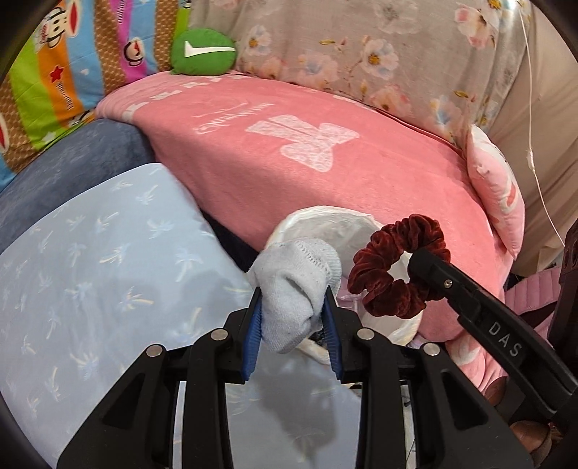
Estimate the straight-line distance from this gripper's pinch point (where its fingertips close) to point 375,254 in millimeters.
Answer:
60

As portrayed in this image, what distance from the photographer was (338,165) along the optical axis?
42.2 cm

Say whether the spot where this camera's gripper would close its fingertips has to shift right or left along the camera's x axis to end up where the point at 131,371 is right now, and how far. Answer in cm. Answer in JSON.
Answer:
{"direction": "left", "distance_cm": 5.5}

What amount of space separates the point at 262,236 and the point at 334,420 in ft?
1.280

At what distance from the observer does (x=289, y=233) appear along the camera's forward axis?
13.00 inches

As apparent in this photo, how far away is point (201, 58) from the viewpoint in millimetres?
750

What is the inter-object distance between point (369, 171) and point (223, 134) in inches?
12.61

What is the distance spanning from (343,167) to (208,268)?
0.314 m

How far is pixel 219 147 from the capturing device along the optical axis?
0.413m

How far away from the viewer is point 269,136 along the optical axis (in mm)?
435

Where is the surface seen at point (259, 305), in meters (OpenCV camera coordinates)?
(-0.016, 0.031, 0.098)

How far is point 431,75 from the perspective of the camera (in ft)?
1.810

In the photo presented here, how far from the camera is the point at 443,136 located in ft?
2.303

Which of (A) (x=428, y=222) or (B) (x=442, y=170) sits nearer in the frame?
(A) (x=428, y=222)

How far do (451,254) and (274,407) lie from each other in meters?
0.378

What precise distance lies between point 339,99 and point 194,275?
33.09 inches

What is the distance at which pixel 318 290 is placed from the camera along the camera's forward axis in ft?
0.337

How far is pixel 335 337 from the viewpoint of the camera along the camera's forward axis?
78 millimetres

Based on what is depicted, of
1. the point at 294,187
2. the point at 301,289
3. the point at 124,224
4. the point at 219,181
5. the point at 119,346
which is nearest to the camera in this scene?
the point at 301,289

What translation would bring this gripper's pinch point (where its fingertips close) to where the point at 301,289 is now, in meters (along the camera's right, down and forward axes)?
(0.004, -0.010, -0.029)

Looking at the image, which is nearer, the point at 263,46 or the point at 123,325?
the point at 123,325

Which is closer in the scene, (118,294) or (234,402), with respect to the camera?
(234,402)

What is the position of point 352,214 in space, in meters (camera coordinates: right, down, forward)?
(0.097, -0.037, 0.360)

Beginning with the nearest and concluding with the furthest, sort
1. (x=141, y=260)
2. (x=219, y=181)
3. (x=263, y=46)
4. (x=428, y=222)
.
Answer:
1. (x=428, y=222)
2. (x=141, y=260)
3. (x=219, y=181)
4. (x=263, y=46)

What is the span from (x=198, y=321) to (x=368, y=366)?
8.71 inches

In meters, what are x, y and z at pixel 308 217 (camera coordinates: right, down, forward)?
(0.023, -0.030, 0.349)

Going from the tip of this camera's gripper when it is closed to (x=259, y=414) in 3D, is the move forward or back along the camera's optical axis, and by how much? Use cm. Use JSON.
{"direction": "forward", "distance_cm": 4.3}
